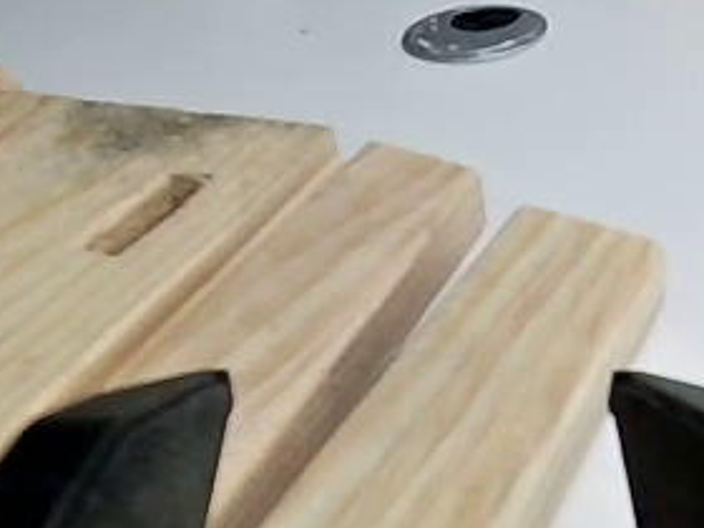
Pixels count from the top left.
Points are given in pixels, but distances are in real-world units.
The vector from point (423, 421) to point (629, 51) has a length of 0.22 m.
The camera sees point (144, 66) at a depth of 0.35 m.
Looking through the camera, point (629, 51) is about 0.29 m away.
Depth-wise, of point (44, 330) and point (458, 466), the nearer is point (458, 466).
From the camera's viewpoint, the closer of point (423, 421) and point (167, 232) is point (423, 421).
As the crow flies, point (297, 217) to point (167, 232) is 0.03 m.
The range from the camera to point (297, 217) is 0.18 m.
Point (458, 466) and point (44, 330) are 0.09 m apart.
